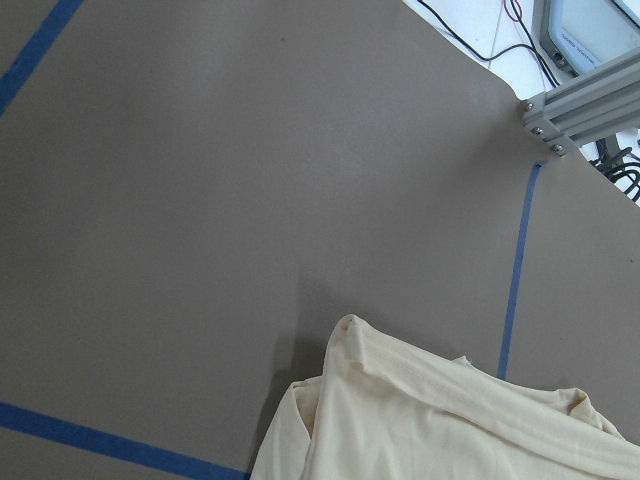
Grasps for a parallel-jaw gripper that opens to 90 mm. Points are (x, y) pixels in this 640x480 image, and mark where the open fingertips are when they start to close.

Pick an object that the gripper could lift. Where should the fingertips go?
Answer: [[409, 414], [424, 336]]

